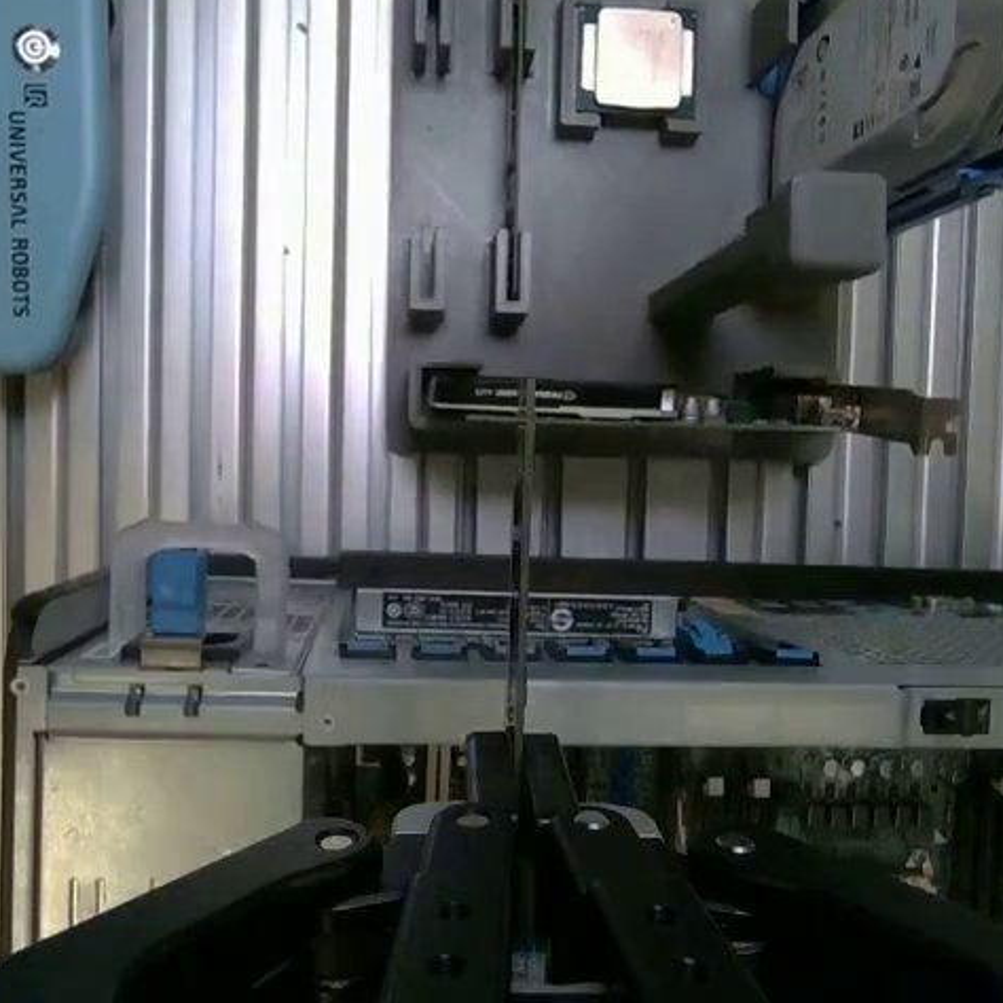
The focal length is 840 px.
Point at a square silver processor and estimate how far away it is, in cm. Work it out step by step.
Location: (635, 51)
Edges: (582, 59), (693, 59)
Span in the image = 693 - 582 = 111 px
True span ≈ 4.9 cm
Depth = focal length · true span / span in the image = 840 · 4.9 / 111 = 37.1 cm
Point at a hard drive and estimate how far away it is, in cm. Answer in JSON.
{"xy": [932, 89], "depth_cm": 26.9}
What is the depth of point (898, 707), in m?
0.220
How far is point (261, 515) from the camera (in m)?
0.375
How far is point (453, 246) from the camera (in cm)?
36.8
